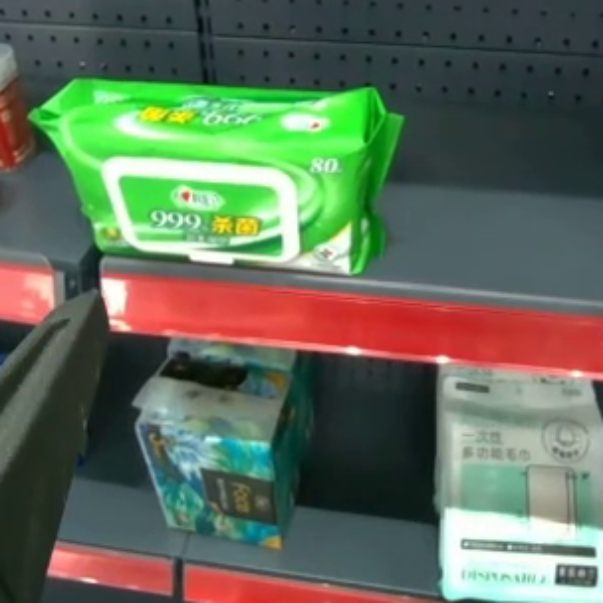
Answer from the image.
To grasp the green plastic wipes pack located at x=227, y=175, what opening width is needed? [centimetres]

10.3 centimetres

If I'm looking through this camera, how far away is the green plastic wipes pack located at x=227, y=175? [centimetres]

36.0 centimetres

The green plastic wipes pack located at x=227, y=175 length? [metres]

0.181 metres

